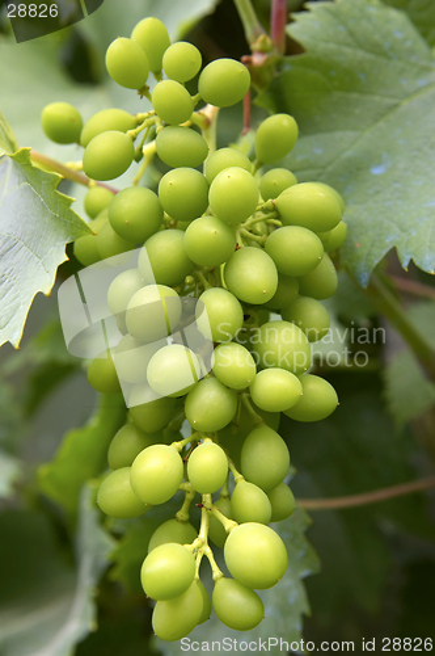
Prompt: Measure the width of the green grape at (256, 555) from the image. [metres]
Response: 0.017 metres.

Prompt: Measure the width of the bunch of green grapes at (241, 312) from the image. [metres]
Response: 0.071 metres.

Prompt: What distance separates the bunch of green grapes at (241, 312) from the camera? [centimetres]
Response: 22.3 centimetres.

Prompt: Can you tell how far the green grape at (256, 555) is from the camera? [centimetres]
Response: 19.6 centimetres.

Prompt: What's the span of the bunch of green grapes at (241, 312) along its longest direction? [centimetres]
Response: 17.0 centimetres.

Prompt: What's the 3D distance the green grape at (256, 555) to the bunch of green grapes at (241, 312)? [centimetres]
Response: 6.7 centimetres.

